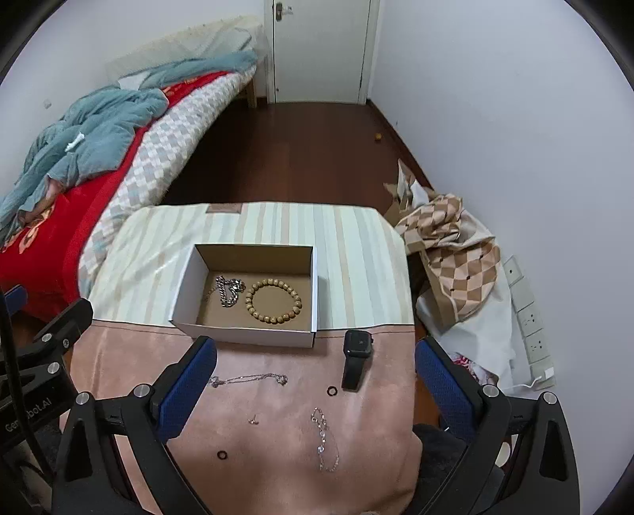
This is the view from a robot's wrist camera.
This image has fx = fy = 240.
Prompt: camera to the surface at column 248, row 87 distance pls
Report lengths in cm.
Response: ~165.0 cm

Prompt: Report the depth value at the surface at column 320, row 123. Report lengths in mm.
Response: ~1646 mm

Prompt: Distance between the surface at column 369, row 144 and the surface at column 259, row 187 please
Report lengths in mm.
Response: ~848 mm

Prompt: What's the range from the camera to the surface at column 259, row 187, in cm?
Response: ~118.1 cm

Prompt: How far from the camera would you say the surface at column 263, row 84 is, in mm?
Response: ~1732 mm

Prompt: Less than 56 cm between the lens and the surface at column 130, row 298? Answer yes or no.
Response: Yes

